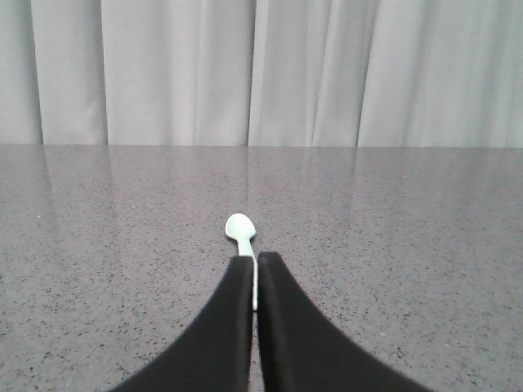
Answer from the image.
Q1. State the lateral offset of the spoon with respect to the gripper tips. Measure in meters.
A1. 0.008 metres left.

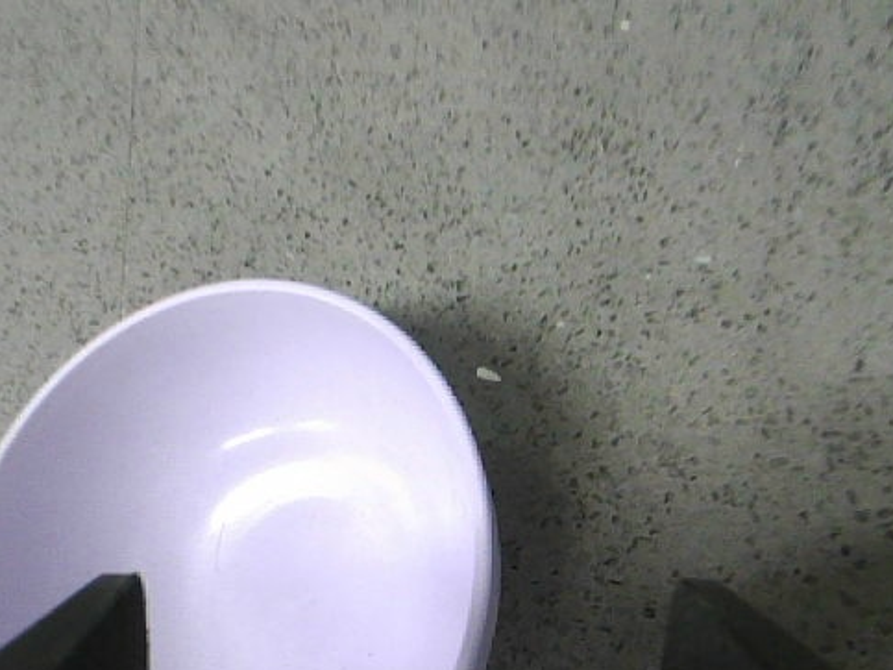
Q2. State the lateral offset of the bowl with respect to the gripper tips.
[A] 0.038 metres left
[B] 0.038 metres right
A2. A

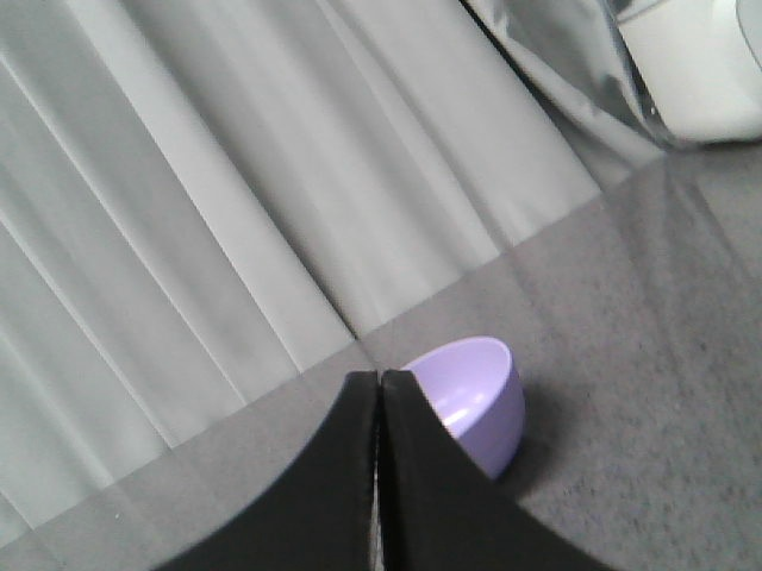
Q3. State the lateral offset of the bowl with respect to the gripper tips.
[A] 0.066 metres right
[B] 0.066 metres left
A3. A

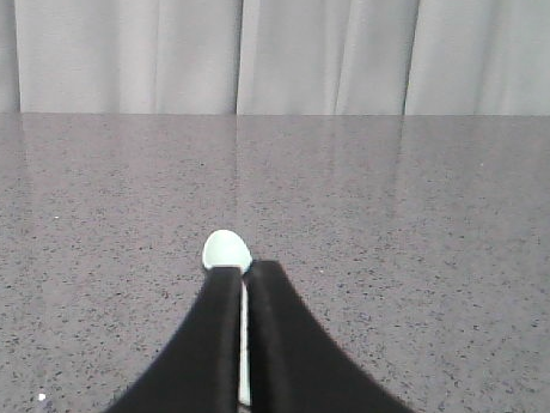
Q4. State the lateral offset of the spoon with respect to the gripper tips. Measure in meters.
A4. 0.006 metres left.

